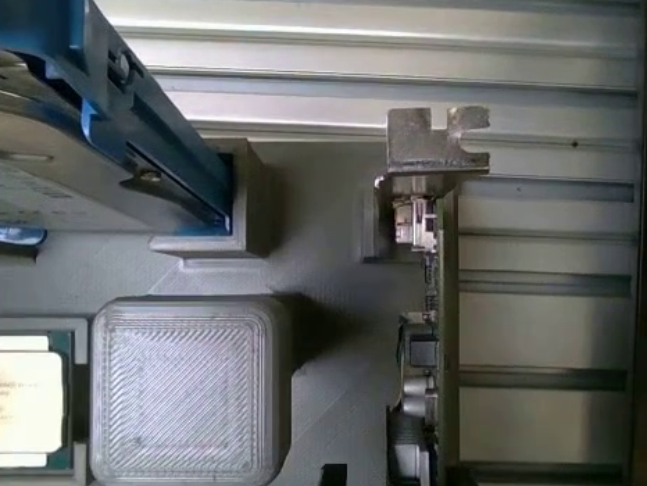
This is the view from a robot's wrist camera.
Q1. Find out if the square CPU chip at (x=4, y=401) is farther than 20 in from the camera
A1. No.

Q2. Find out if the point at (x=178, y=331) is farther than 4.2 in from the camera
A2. No.

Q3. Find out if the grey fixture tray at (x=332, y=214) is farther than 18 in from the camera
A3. No.

